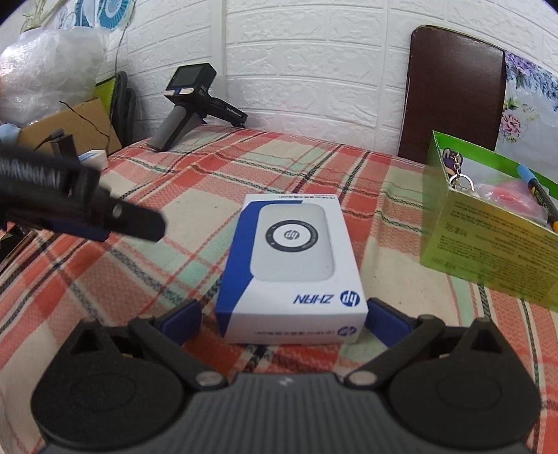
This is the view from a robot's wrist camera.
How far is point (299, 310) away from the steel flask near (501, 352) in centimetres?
There isn't a steel flask in this view.
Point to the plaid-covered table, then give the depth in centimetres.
(195, 196), 25.9 centimeters
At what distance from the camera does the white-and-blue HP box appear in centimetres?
13.9 centimeters
